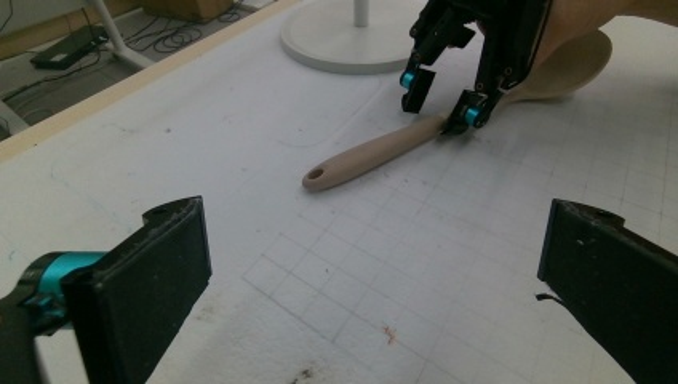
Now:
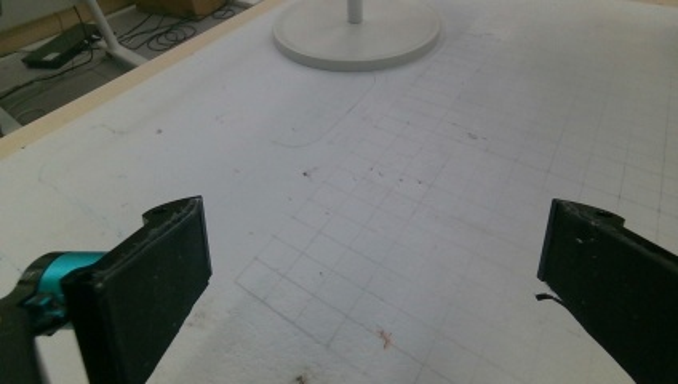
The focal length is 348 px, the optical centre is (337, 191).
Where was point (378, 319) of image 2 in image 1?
[382, 315]
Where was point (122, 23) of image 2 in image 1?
[129, 25]
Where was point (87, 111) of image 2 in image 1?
[97, 110]
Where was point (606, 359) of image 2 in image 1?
[608, 357]
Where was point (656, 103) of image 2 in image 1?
[659, 108]
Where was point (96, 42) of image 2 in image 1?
[103, 44]
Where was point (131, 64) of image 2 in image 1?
[138, 66]
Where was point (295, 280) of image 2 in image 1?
[301, 277]
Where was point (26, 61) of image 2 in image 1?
[34, 62]
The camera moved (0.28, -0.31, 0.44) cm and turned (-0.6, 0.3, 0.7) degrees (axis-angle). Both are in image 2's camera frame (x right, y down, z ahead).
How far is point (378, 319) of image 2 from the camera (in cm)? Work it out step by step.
Same point in image 1: (382, 315)
Lens distortion: small
With the camera's turn undone = (382, 315) rotated by (0.6, -0.3, -0.7) degrees = (381, 310)
Parallax in y = 310 − 319 = -9 px, too small to triangulate
Depth ≈ 19.5 cm
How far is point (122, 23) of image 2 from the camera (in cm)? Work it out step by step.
Same point in image 1: (129, 25)
Lens distortion: small
With the camera's turn undone = (129, 25) rotated by (0.6, -0.3, -0.7) degrees = (123, 23)
Parallax in x = 123 − 122 = 1 px, too small to triangulate
Depth ≈ 187.2 cm
